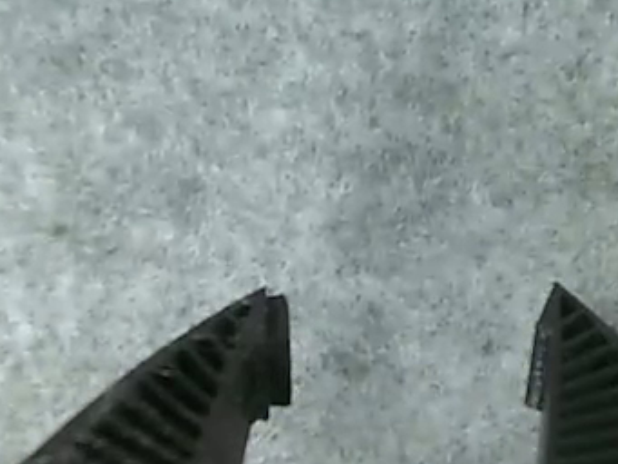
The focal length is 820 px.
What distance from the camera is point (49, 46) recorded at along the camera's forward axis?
13.1 cm

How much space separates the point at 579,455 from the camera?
94 millimetres

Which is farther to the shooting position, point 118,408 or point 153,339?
point 153,339

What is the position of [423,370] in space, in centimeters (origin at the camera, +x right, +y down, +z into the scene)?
(2.0, 2.5, 14.6)

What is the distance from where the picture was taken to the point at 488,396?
0.148 metres

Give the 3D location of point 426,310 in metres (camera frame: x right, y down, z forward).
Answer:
(0.021, 0.014, 0.144)

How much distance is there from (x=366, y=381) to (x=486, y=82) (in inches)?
2.20

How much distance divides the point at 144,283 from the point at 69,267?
1.2 cm

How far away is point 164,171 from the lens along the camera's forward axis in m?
0.137

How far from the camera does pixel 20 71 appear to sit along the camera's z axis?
132 millimetres

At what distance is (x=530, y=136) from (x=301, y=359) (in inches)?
2.17

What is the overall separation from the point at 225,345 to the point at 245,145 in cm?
3.5

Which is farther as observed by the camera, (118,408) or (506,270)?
(506,270)

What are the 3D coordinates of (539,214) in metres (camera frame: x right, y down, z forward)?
(0.040, -0.003, 0.141)

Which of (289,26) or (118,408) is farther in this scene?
(289,26)

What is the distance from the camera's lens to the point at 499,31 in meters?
0.134

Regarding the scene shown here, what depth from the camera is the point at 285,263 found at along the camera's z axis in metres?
0.141

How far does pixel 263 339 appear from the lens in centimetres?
12.2

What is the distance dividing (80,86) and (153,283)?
35 millimetres

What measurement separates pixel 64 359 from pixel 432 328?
0.209 feet

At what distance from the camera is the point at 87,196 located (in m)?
0.137
